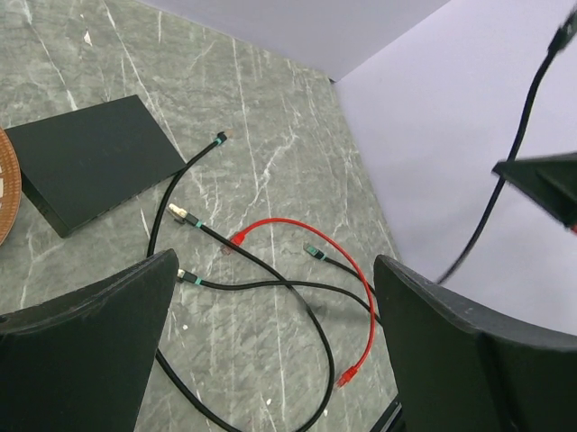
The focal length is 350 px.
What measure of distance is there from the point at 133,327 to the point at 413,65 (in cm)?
86.3

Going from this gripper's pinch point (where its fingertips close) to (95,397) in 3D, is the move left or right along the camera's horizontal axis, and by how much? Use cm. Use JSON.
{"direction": "left", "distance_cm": 4.3}

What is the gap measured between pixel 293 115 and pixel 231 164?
237 millimetres

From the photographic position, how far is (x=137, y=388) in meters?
0.114

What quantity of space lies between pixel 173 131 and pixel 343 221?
1.209 feet

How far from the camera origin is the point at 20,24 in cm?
36.4

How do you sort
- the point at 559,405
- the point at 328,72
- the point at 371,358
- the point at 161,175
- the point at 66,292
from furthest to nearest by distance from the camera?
the point at 328,72, the point at 371,358, the point at 161,175, the point at 66,292, the point at 559,405

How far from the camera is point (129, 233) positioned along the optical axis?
14.59 inches

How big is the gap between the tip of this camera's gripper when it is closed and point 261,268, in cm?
34.7

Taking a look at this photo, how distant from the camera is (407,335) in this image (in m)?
0.105

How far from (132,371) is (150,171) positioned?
0.310 meters

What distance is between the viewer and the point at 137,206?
0.388 metres

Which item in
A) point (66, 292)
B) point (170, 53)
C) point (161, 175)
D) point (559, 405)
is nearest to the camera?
point (559, 405)

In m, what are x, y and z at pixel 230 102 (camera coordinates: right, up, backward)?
(-0.092, 0.188, -0.570)

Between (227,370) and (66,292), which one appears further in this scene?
(227,370)

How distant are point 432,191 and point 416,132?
0.463 ft

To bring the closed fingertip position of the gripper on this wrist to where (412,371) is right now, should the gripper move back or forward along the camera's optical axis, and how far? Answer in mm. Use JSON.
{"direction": "back", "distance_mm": 48}

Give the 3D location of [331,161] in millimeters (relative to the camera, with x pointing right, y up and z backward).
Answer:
(93, 120, -745)

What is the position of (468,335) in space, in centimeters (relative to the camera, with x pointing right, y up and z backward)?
(3.6, -2.4, -7.0)

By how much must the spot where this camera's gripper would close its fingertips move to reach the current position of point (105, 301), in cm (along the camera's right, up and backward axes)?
(-4.2, -0.5, 5.6)

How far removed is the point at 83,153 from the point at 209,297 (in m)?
0.203

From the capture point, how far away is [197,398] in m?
0.361

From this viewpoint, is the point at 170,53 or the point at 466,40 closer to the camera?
the point at 170,53

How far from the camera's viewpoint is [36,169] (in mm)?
304

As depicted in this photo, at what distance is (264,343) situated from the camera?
0.450 m

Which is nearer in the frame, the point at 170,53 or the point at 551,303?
the point at 170,53

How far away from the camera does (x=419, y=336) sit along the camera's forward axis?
0.314ft
